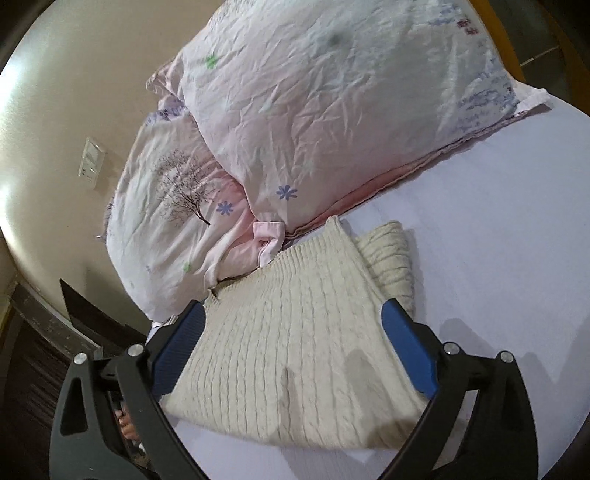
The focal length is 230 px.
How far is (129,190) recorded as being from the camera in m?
0.364

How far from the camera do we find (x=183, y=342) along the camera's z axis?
86 mm

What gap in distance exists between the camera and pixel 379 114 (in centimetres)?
19.5

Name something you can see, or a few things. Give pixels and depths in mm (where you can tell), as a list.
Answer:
- sleeve [391, 258]: 181 mm
- cream cable-knit sweater [287, 350]
- pale lavender sheet [498, 229]

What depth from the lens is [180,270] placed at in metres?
0.397

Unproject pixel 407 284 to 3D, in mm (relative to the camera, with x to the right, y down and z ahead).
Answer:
(92, 34, 163)

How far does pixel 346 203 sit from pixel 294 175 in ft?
0.248

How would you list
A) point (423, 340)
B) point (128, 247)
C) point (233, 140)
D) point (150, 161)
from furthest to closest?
point (128, 247) → point (150, 161) → point (233, 140) → point (423, 340)

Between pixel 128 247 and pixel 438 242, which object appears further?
pixel 128 247

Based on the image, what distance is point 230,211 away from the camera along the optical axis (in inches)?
13.78

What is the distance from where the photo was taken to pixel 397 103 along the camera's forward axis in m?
0.183

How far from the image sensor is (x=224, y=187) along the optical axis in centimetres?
34.1

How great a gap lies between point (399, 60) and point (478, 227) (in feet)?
0.578

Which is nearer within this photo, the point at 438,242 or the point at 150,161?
the point at 438,242

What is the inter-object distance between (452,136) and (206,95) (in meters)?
0.311

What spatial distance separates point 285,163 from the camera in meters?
0.252

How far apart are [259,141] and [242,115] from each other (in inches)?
1.55

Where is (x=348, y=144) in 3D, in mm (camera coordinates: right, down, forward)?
(61, -105, 225)
